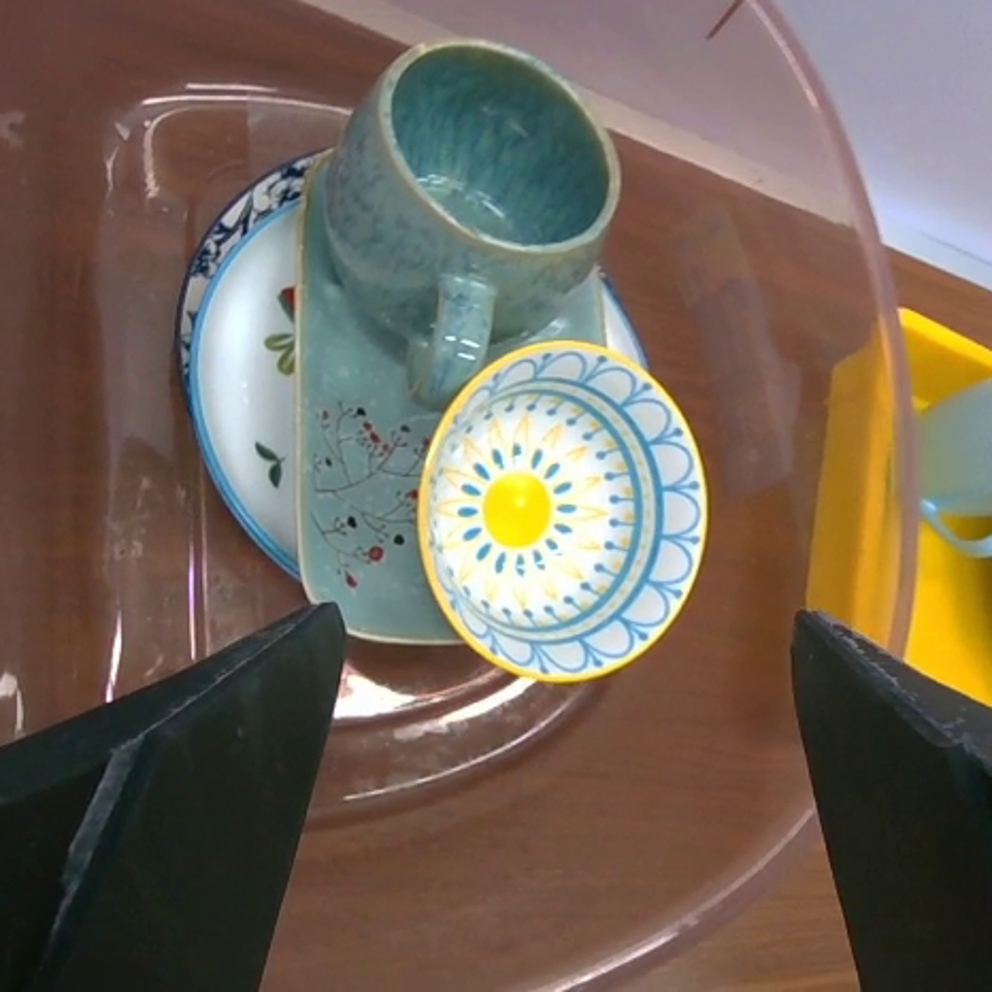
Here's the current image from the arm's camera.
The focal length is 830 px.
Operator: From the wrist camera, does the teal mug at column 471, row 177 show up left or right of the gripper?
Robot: Left.
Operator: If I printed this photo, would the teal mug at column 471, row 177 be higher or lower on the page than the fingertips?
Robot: The teal mug at column 471, row 177 is higher in the photo.
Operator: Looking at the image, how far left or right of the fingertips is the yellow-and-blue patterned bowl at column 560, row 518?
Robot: Something like 1.1 cm to the left.
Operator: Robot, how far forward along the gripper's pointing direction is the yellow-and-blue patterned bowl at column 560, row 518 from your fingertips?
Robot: Estimated 14.1 cm.
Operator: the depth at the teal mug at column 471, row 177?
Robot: Estimated at 35.9 cm.
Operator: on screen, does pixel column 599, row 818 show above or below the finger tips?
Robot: In the camera image, pixel column 599, row 818 is below the finger tips.
